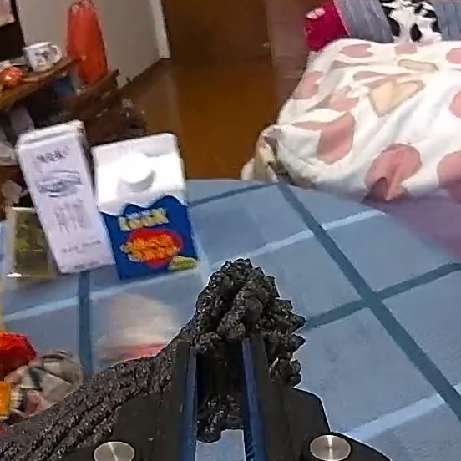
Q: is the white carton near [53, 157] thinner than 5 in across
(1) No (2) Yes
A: (2) Yes
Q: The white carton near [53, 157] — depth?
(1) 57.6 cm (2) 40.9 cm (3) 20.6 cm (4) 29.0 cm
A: (2) 40.9 cm
